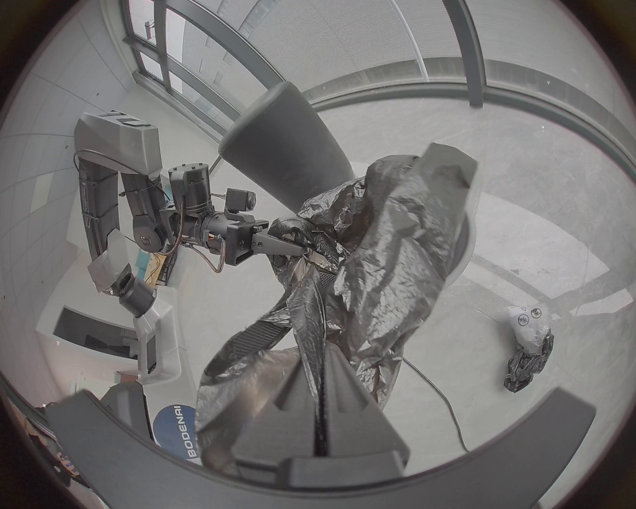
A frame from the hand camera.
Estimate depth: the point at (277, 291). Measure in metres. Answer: 0.714 m.
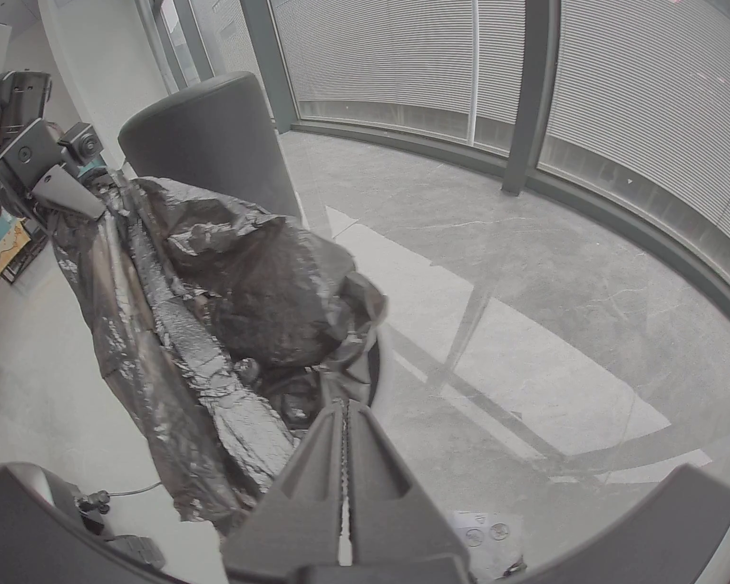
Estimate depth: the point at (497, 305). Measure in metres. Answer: 0.459 m.
